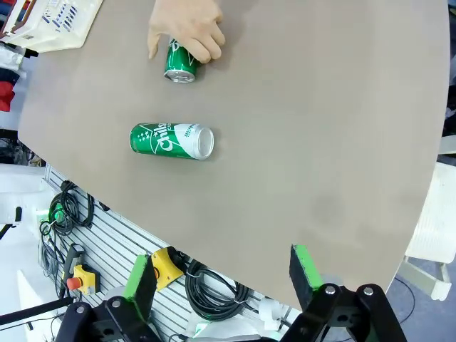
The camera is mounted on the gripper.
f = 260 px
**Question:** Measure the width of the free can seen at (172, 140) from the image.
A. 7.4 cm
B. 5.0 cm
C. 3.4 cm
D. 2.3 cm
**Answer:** B

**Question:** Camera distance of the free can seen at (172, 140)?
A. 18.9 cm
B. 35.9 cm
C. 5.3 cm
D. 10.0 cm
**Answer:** B

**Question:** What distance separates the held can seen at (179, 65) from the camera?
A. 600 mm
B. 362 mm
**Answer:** B

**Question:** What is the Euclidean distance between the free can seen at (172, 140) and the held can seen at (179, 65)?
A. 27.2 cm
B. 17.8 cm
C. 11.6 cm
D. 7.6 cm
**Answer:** C

